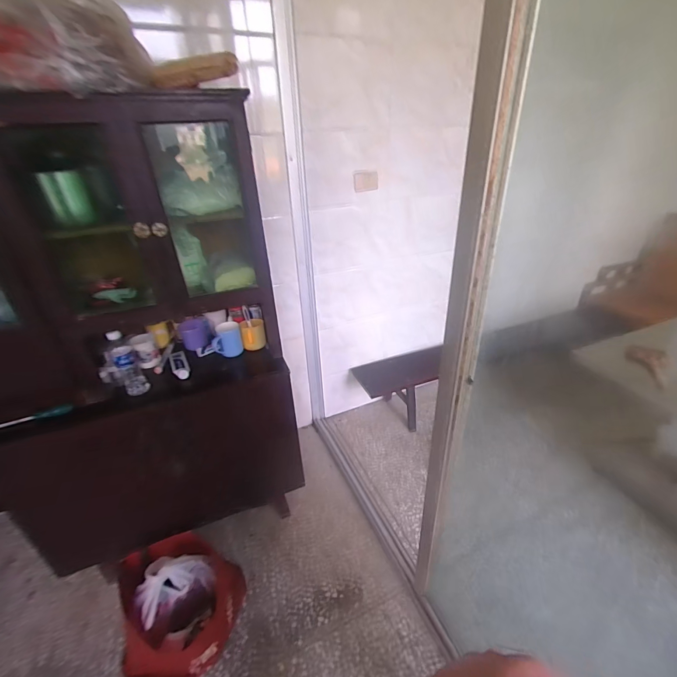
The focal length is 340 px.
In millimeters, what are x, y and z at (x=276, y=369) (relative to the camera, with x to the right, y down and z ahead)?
(-253, 127, 1399)

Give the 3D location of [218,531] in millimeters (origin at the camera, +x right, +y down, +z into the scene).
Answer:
(-487, 778, 1392)

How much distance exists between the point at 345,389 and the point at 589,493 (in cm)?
129.5

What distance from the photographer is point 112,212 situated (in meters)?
1.07

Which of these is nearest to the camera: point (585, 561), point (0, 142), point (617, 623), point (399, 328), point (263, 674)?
point (0, 142)

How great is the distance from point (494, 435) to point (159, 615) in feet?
5.44

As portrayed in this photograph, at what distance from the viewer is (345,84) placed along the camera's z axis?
1.44m

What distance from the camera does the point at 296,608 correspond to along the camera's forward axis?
1.22 meters

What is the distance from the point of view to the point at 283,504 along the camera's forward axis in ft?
4.97

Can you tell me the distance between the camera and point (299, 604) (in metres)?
1.23

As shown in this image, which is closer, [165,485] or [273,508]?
[165,485]

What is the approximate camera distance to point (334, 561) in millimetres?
1375

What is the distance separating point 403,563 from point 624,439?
1306 mm

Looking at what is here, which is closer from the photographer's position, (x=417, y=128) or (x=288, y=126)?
(x=288, y=126)

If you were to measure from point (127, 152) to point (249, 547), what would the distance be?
144.1 centimetres

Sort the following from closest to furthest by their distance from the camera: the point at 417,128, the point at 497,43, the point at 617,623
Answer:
1. the point at 497,43
2. the point at 617,623
3. the point at 417,128

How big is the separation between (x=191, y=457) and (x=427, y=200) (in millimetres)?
1579

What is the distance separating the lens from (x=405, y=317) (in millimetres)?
2015

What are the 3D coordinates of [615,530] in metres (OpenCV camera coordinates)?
(1.177, 0.816, 1.465)

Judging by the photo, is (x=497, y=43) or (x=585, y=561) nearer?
(x=497, y=43)

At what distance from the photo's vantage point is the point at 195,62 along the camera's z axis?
0.95 metres

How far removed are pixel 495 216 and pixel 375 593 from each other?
1.34 metres

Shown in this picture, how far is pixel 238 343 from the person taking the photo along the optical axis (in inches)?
50.56
